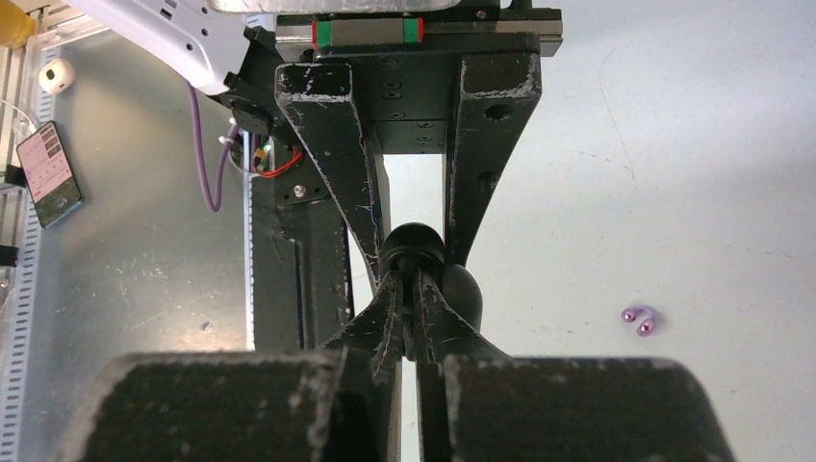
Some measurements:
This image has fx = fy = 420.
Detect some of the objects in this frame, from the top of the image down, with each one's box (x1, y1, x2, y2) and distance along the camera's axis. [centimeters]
1. white round object: [38, 59, 75, 94]; 62.6 cm
2. smartphone: [17, 121, 84, 228]; 59.1 cm
3. purple earbud: [621, 306, 656, 337]; 37.8 cm

